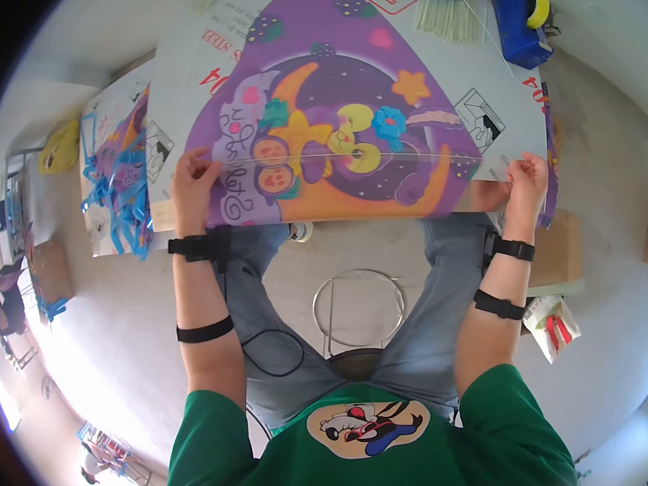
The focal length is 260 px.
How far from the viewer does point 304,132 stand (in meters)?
0.37

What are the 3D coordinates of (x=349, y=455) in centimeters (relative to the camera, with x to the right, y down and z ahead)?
(1.7, 21.9, 19.5)

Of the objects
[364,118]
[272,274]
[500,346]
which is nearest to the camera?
[500,346]

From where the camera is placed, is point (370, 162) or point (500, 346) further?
point (370, 162)

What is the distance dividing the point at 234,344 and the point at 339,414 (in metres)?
0.19

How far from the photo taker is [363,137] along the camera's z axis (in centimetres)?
36.6

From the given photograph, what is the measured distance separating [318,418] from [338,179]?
1.134 feet

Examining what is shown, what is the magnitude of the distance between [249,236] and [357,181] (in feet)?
0.88

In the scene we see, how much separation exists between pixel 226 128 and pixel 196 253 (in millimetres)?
210

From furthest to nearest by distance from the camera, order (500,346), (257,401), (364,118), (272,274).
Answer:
1. (272,274)
2. (257,401)
3. (364,118)
4. (500,346)

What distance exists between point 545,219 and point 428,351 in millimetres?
723

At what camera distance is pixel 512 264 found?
0.968 feet

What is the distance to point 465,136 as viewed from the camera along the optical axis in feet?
1.13

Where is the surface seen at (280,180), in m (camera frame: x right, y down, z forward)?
(-0.070, -0.099, 0.393)

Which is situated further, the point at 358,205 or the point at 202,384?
the point at 358,205

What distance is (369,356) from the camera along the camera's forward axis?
20.46 inches

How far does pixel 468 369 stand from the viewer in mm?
294

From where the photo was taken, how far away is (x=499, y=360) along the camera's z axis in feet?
0.90

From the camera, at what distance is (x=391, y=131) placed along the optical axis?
1.180 feet

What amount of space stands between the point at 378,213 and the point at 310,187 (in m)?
0.12

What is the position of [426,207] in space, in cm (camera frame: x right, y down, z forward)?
(16.5, -5.8, 38.7)

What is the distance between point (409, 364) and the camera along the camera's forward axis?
41.1cm

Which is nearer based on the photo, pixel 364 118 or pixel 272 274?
pixel 364 118
